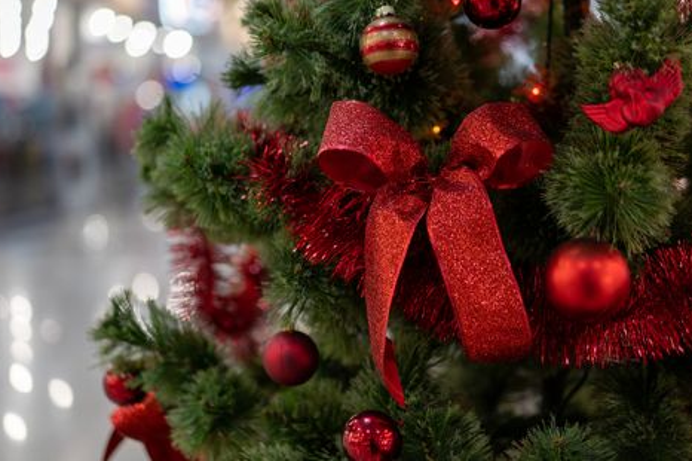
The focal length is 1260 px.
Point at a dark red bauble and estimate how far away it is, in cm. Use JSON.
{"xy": [587, 280], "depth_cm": 94.3}
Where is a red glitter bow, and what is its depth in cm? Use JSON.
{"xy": [449, 217], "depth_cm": 103.2}
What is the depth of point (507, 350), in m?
1.027
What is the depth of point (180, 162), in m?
1.170
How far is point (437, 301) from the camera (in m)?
1.119
